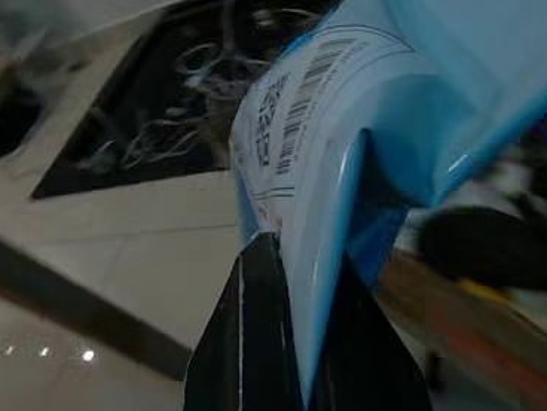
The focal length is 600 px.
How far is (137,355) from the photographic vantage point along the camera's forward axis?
75.8 centimetres

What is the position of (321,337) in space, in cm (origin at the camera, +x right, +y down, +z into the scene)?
(0.5, 1.5, 7.3)

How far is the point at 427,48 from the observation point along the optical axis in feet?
0.312

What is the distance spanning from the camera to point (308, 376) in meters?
0.070

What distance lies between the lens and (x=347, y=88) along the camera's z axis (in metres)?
0.098

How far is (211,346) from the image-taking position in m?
0.077

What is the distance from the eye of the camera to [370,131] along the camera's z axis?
8.2 centimetres

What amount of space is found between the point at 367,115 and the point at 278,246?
23 mm

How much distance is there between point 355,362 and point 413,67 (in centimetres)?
4.4

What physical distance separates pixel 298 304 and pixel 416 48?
0.151 feet

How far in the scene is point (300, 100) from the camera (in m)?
0.116

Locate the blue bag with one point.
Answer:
(460, 63)

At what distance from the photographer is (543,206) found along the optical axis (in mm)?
452

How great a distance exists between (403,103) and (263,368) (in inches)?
1.57

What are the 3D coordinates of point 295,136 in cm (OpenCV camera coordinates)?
(0.4, -1.3, 11.1)
